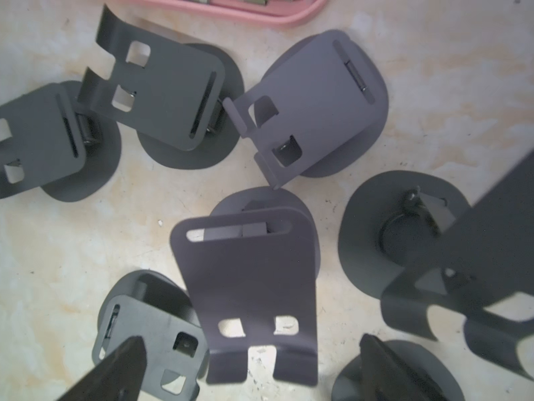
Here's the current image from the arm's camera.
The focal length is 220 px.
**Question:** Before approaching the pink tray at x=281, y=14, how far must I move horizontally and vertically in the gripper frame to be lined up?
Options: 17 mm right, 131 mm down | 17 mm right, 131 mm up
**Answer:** 17 mm right, 131 mm up

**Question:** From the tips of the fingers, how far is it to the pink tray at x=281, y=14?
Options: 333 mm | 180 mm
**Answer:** 180 mm

